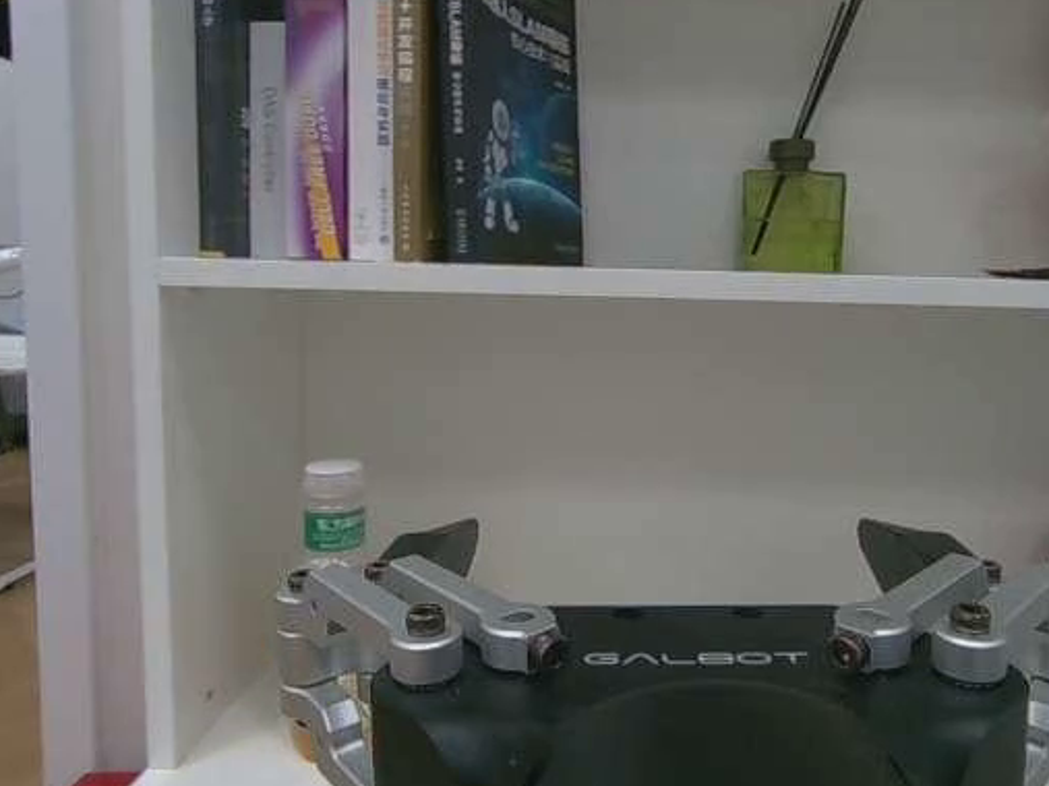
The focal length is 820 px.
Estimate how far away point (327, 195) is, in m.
0.57
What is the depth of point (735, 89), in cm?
73.9
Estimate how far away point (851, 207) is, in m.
0.76
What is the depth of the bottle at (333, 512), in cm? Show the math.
Real span ~ 4.0 cm
Opposite edges: (305, 512), (365, 512)
Apparent span = 365 - 305 = 60 px
Distance = focal length * real span / apparent span = 820 * 4.0 / 60 = 54.7 cm
